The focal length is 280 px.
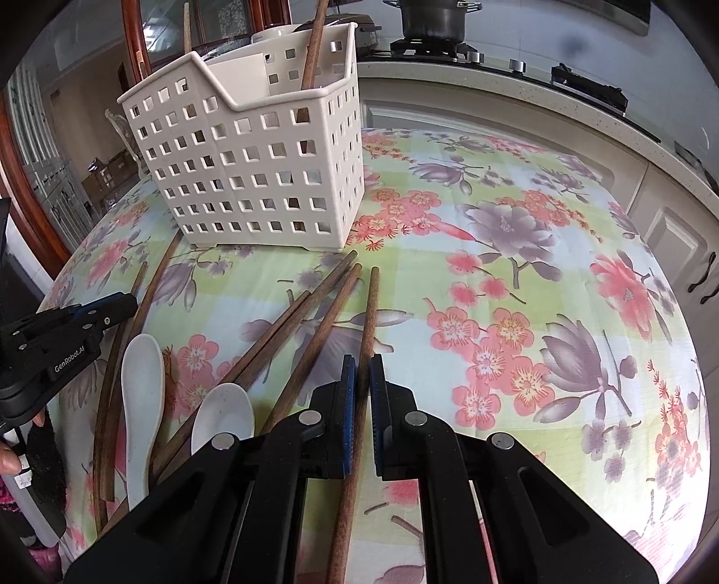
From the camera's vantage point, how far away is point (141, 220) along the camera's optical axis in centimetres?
27.3

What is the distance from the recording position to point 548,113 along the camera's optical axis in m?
0.343

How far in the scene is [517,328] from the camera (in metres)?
0.141

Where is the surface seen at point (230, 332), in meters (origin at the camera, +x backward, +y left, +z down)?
(-0.154, 0.079, 0.022)

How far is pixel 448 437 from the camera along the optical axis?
0.069 metres

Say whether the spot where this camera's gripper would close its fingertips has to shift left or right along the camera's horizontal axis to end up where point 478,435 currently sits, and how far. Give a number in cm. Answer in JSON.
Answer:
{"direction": "right", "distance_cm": 5.3}

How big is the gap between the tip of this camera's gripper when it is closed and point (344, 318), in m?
0.037

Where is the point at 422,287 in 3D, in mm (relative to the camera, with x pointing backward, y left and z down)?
(-165, -37, -6)

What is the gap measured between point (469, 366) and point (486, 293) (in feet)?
0.169

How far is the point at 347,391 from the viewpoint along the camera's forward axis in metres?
0.095

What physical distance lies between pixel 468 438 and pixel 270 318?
0.415ft

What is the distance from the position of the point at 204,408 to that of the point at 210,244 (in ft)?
0.501

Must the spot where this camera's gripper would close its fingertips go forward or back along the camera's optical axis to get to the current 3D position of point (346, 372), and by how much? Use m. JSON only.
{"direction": "back", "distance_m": 0.022}

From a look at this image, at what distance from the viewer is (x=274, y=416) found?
118 mm

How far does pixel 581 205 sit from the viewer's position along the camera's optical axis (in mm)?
222

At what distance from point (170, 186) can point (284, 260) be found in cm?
10.8

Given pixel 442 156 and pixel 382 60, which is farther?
pixel 382 60

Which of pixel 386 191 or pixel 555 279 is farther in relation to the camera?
pixel 386 191

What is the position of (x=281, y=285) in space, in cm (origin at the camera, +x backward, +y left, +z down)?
(-17.4, 5.1, -0.7)

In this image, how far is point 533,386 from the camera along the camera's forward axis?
0.389 ft

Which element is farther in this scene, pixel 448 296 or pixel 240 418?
pixel 448 296

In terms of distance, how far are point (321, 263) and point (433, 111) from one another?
0.540m

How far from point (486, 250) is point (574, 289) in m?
0.073

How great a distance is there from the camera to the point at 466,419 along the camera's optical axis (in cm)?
11.4

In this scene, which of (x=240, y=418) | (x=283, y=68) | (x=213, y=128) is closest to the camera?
(x=240, y=418)

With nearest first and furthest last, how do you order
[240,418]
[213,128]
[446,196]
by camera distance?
[240,418] → [213,128] → [446,196]

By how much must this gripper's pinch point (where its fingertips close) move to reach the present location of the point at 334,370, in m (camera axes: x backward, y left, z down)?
(-0.007, 0.015, 0.000)
